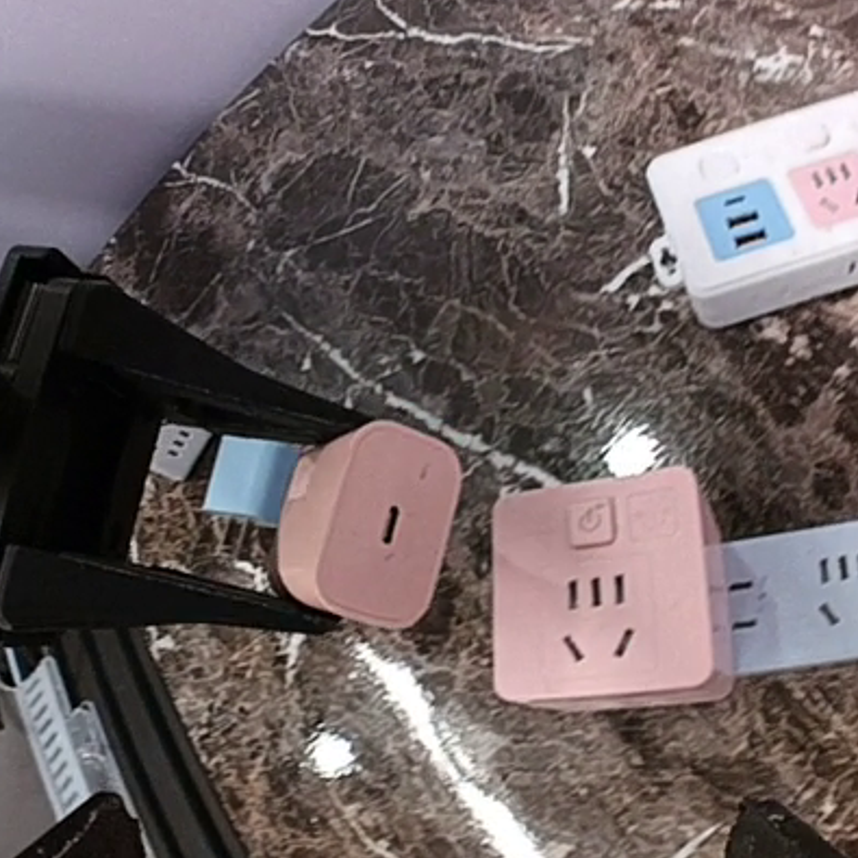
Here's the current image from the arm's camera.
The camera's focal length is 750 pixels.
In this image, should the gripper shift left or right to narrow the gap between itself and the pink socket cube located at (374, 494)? left
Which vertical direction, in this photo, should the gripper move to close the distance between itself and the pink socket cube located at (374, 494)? up
